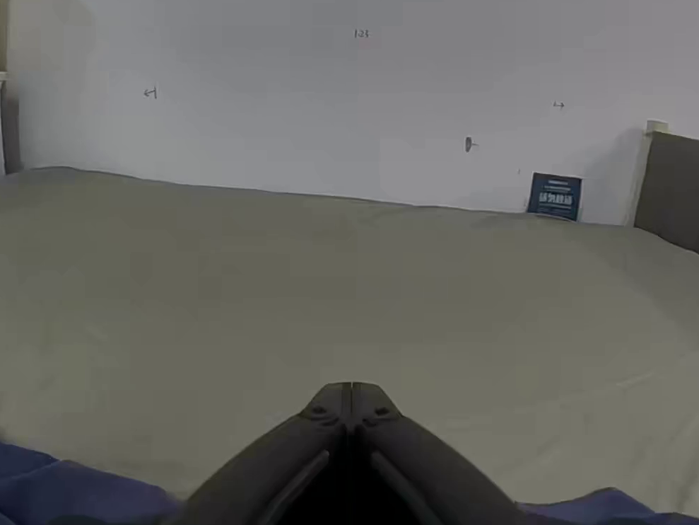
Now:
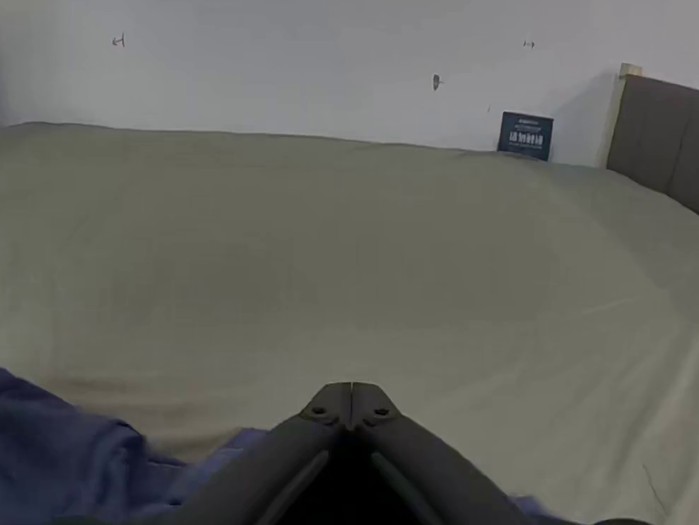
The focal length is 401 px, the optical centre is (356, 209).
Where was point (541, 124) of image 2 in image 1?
[570, 184]
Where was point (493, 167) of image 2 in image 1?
[524, 228]
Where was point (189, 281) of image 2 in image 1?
[240, 354]
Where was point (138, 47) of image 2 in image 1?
[169, 99]
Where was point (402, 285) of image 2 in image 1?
[456, 359]
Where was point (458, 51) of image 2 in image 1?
[488, 112]
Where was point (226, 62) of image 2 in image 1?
[258, 119]
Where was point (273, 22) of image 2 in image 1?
[306, 81]
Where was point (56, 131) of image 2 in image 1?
[83, 178]
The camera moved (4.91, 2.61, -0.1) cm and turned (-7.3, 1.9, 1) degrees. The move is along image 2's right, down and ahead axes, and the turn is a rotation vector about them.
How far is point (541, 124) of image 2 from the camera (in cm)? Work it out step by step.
In image 1: (570, 184)
Lens distortion: too large to triangulate
Depth by eye ≈ 114.4 cm
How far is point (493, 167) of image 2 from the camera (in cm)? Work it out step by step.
In image 1: (524, 228)
Lens distortion: too large to triangulate
Depth by eye ≈ 94.1 cm
